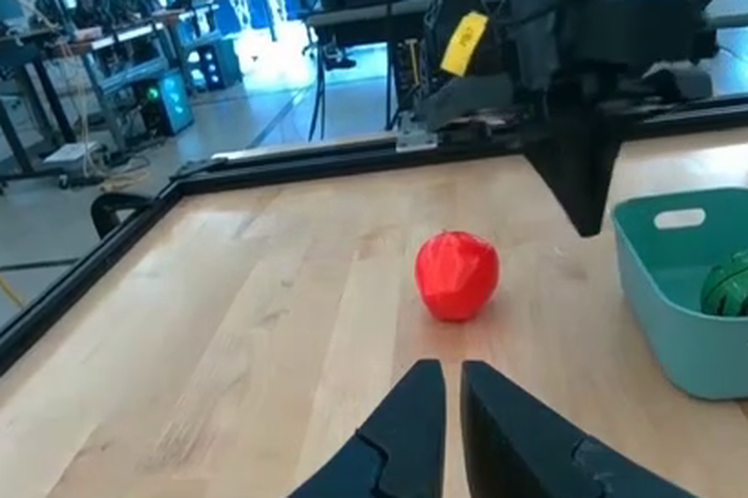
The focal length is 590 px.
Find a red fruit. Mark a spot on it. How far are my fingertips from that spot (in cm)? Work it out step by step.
Where the fingertips would meet: at (455, 391), depth ~ 11.0 cm
Red fruit: at (458, 256), depth ~ 40.7 cm
Ahead = object depth - fingertip depth = 40.7 - 11.0 = 29.7 cm
Right of the fingertips ~ 3.0 cm
Down from the fingertips ~ -4.1 cm
Total distance = sqrt(ahead**2 + right**2 + down**2) = sqrt(29.7**2 + 3.0**2 + (-4.1)**2) = 30.1 cm
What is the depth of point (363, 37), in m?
1.236
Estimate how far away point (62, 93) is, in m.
4.344
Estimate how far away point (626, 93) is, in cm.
36.3
